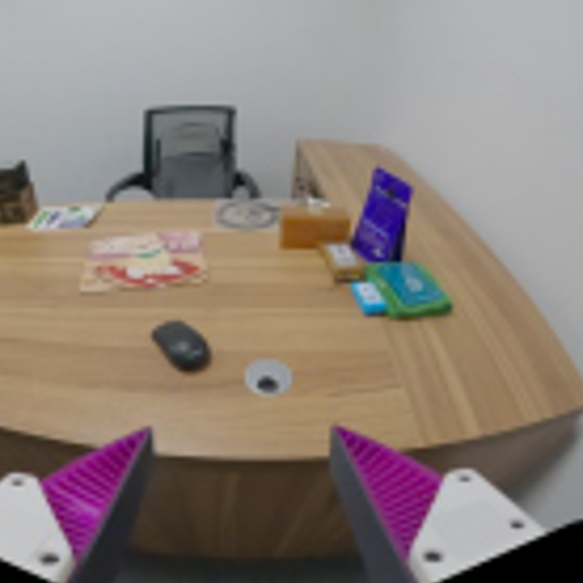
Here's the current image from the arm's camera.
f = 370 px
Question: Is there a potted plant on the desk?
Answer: No, there isn't one.

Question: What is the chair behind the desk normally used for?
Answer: It is used for sitting on while working at the desk.

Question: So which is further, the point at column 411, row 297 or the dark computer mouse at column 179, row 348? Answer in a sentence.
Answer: I think the point at column 411, row 297.

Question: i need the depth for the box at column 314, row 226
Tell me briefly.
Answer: Close to 0.800 m.

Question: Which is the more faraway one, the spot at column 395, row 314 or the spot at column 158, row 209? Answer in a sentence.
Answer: The more distant is the spot at column 158, row 209.

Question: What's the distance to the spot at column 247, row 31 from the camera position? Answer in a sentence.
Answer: The camera is 1.595 m from the spot at column 247, row 31.

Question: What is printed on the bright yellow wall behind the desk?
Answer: The wall is plain and pale grey, not yellow.

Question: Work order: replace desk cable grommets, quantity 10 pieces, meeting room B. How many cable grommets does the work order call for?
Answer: 10 pieces

